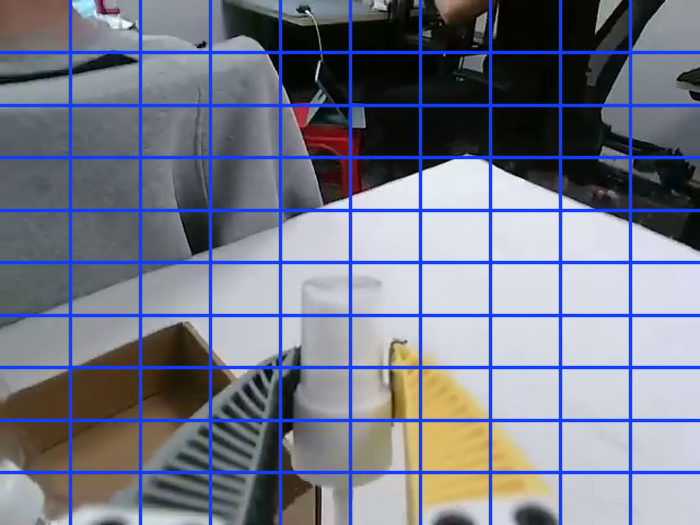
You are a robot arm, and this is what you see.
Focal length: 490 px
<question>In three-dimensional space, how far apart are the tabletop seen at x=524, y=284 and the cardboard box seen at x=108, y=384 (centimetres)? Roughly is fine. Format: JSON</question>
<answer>{"value_cm": 37}</answer>
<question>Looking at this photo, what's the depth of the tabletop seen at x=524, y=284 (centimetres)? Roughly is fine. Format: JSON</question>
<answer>{"value_cm": 48}</answer>
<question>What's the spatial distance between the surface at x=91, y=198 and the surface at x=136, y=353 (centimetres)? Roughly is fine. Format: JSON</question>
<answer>{"value_cm": 14}</answer>
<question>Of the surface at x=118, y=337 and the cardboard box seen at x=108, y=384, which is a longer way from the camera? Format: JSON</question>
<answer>{"value": "surface at x=118, y=337"}</answer>
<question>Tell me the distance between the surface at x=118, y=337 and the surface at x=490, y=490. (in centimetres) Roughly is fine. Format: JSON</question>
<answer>{"value_cm": 39}</answer>
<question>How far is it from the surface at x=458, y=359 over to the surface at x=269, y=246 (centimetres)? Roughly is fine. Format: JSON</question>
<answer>{"value_cm": 23}</answer>
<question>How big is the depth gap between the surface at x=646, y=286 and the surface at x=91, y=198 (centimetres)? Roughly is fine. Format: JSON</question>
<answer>{"value_cm": 10}</answer>
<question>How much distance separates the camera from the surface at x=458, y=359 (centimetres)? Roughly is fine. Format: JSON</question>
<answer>{"value_cm": 40}</answer>
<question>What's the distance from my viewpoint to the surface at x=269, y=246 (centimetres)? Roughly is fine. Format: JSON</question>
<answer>{"value_cm": 52}</answer>
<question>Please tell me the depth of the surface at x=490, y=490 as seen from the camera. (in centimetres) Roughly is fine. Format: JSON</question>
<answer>{"value_cm": 8}</answer>
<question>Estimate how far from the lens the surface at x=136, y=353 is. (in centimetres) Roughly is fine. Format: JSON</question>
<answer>{"value_cm": 33}</answer>
